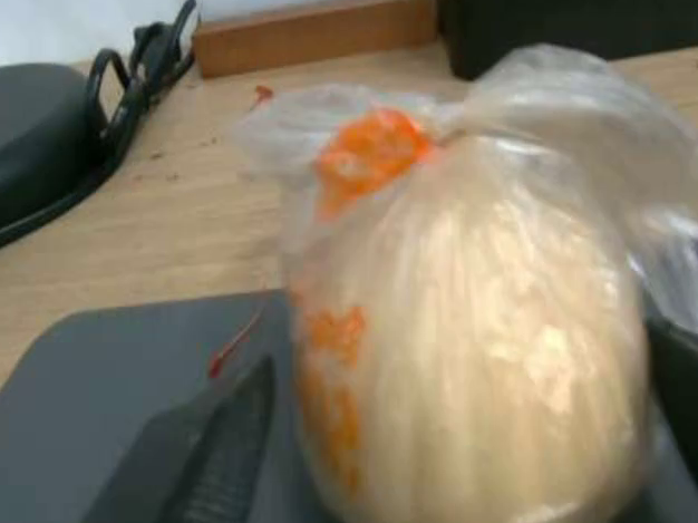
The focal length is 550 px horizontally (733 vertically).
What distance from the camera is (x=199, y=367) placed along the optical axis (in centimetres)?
18.7

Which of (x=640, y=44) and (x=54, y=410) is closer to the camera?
(x=54, y=410)

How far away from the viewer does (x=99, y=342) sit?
0.206 m

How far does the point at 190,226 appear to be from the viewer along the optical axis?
0.253m

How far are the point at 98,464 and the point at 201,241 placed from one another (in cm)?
9.3

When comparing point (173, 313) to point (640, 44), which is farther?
point (640, 44)

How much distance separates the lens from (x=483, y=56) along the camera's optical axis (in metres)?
0.276

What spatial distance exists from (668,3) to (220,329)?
0.788 ft

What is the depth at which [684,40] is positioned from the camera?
268 mm

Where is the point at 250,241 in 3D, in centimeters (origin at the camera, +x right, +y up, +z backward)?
(-4.0, 0.6, -23.6)

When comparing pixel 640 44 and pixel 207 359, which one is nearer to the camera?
pixel 207 359

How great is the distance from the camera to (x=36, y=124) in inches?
11.57

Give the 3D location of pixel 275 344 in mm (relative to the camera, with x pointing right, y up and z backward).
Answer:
(-24, -21, -186)

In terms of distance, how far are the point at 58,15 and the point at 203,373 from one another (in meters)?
0.315

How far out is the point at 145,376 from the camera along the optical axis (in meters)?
0.189

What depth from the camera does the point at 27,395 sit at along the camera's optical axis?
194 millimetres

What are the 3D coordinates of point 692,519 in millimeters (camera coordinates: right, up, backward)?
(78, -43, -112)

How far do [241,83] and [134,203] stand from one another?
109 mm

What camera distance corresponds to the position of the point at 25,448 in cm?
17.6

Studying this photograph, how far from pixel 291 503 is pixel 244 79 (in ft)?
0.864

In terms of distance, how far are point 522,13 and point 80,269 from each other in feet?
0.718
